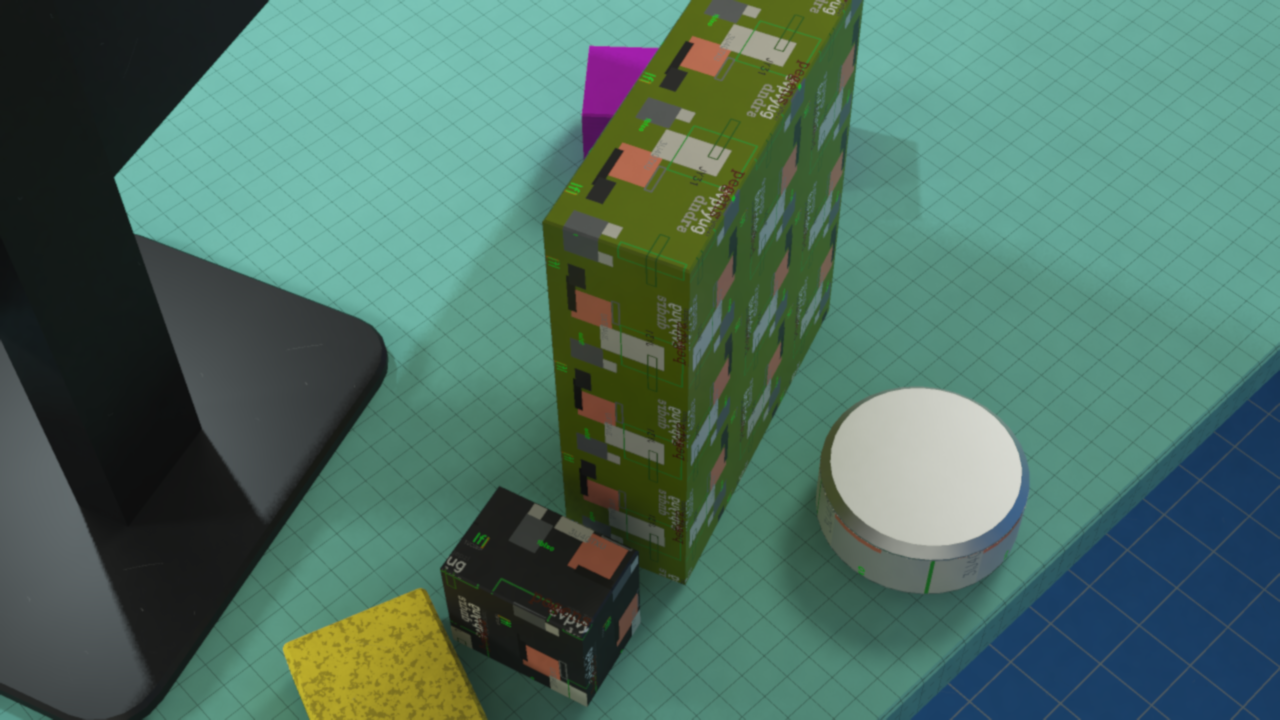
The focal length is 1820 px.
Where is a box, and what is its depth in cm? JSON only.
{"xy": [697, 266], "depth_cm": 59.4}
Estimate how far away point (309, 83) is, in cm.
92.8
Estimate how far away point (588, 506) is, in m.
0.732
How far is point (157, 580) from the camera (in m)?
0.740
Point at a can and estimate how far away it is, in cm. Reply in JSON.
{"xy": [921, 489], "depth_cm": 73.2}
